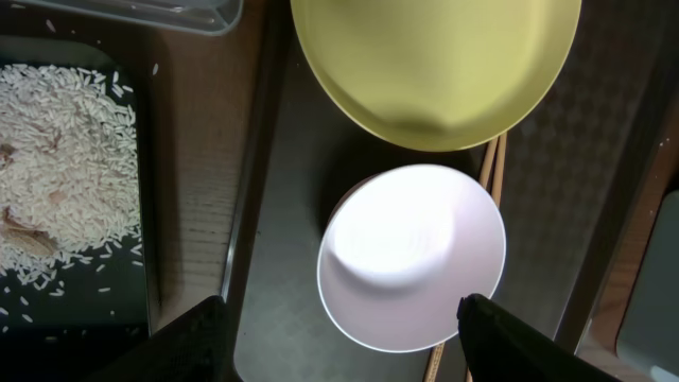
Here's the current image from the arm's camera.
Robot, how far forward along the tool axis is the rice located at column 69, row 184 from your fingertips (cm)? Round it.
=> 11 cm
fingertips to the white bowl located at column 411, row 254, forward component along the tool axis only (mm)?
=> 138 mm
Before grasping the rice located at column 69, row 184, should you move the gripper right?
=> no
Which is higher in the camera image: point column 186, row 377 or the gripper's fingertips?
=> the gripper's fingertips
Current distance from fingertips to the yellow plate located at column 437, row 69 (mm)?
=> 188 mm
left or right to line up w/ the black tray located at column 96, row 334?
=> left
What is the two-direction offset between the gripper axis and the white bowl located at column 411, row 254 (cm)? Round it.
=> 5 cm right, 8 cm down
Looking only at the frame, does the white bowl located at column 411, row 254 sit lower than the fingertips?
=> no
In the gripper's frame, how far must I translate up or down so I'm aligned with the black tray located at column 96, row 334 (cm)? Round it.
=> 11 cm down
